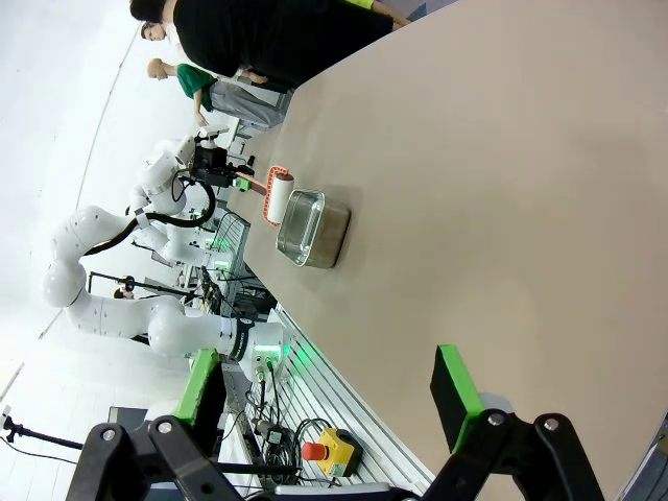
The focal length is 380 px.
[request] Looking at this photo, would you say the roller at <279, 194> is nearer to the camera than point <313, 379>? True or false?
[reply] true
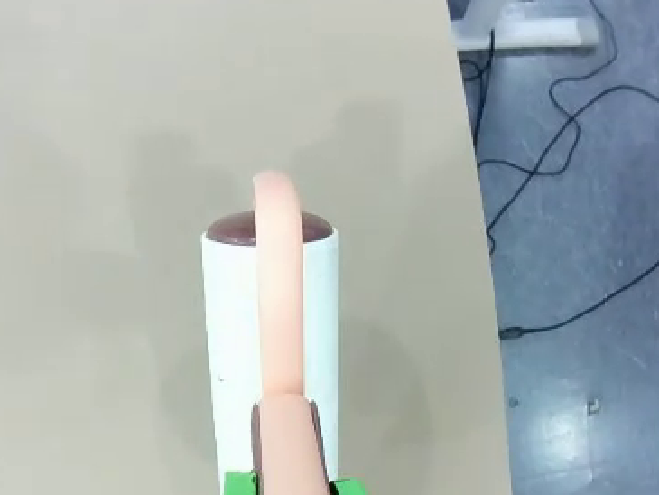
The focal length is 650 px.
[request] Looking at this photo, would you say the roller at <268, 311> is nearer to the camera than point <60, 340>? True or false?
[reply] true
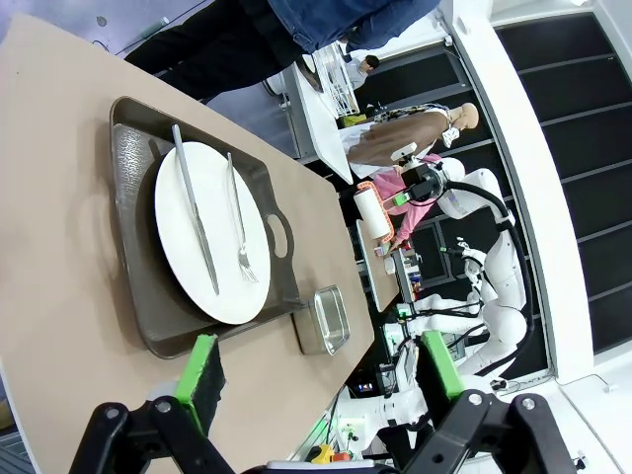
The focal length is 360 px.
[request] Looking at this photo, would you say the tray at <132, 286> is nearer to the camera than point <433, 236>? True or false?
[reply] true
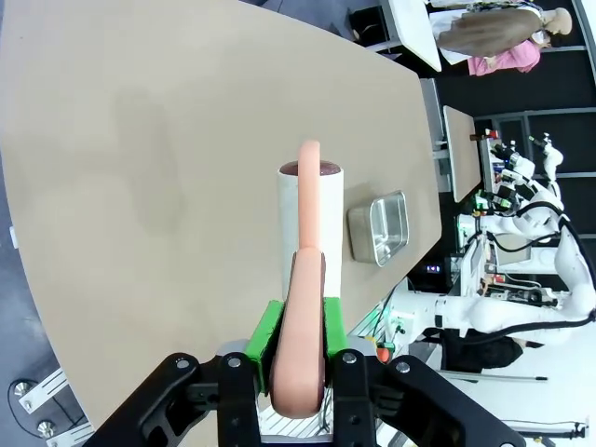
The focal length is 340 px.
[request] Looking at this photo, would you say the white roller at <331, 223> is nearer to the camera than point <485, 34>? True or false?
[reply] true
